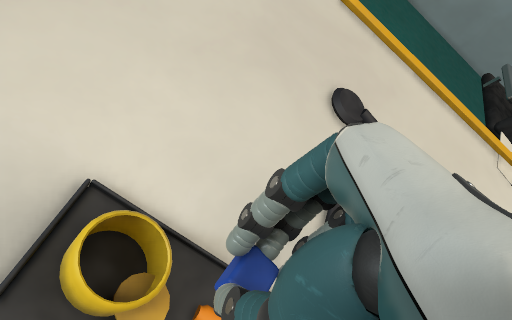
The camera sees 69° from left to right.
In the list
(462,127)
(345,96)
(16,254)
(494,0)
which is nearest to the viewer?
(16,254)

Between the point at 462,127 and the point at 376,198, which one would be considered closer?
the point at 376,198

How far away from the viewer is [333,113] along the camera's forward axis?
0.557 metres

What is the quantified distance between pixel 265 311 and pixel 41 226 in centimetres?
22.9

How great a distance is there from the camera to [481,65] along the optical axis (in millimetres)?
3435

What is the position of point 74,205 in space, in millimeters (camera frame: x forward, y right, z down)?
(294, -145, 36)

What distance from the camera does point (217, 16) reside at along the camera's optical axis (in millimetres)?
498

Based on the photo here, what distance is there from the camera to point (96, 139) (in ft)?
1.097

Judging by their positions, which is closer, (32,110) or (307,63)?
(32,110)

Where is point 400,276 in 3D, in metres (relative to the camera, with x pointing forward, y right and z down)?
(0.080, 0.031, 0.025)

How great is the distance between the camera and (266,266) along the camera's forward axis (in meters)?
0.195

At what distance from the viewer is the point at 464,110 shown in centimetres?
81.6

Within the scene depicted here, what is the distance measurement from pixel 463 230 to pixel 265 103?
1.360ft

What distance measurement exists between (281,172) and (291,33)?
0.458m

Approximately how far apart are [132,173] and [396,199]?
0.944 feet

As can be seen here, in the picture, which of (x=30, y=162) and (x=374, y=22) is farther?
(x=374, y=22)

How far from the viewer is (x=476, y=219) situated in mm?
80

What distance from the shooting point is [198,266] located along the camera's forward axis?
0.330 meters

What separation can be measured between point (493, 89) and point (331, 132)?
1.816 m

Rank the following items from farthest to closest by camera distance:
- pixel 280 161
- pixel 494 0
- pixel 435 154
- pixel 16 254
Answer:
1. pixel 494 0
2. pixel 435 154
3. pixel 280 161
4. pixel 16 254

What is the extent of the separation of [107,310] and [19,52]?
0.787 feet

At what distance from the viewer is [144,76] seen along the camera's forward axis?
392mm

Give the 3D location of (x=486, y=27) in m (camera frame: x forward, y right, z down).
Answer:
(3.188, 1.990, -1.144)
